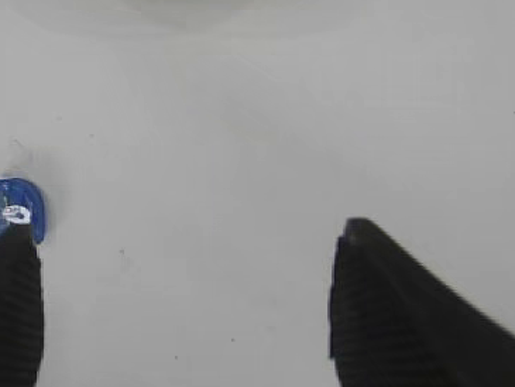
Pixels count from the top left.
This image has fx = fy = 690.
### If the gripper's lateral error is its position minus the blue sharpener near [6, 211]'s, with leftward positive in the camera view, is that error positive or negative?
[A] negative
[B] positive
A

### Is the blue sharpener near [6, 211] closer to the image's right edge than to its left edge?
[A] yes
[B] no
B

